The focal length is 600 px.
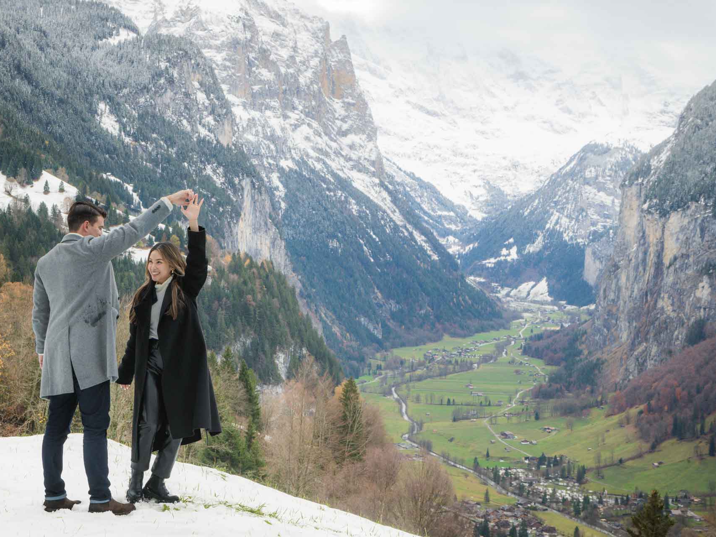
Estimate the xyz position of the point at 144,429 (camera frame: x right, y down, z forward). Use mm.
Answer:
(-2554, 1924, 7121)

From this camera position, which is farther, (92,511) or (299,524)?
(299,524)

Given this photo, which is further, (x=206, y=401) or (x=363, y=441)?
(x=363, y=441)

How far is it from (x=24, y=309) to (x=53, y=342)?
3106 centimetres

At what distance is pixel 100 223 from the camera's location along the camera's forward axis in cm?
676

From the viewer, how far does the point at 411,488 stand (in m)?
38.3

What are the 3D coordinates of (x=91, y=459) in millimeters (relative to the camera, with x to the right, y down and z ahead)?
(-2935, 2105, 6554)

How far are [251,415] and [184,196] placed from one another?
36265 mm

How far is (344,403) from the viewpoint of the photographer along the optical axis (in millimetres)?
41711

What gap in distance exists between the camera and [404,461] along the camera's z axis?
52134 mm

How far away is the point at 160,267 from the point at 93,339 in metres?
1.06

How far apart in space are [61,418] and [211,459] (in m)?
24.8

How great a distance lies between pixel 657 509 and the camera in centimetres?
2769

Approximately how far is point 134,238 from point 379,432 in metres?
48.3

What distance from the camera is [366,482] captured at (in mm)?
38288

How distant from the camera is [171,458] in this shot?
7295 millimetres

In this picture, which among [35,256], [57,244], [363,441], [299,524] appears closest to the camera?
[57,244]

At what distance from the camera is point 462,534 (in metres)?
37.5

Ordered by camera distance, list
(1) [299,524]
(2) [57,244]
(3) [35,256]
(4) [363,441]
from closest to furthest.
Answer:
(2) [57,244] → (1) [299,524] → (4) [363,441] → (3) [35,256]

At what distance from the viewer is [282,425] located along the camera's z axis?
37082 mm

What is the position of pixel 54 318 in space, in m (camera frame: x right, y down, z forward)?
(-3.31, 0.54, 6.48)

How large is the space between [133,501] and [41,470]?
2075 millimetres

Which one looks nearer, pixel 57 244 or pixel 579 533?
pixel 57 244
